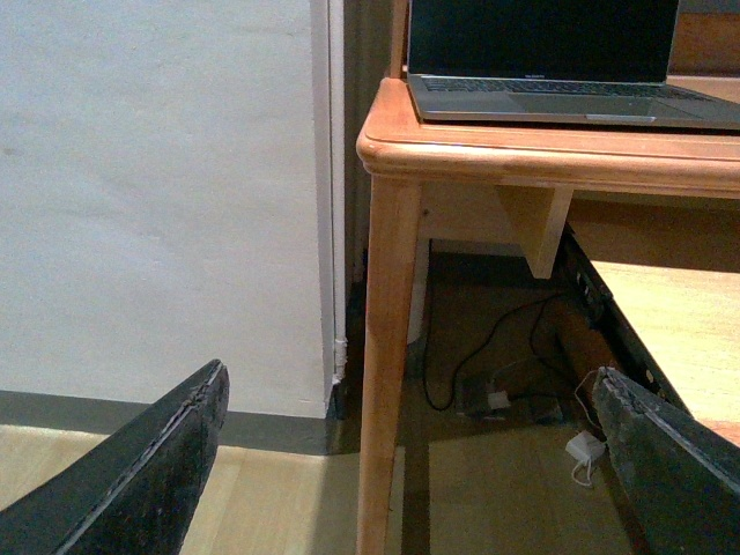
Give the straight-line distance between the desk leg at [386, 348] and the tool tip. A rough figure will do. Tell me briefly.
My estimate: 0.33 metres.
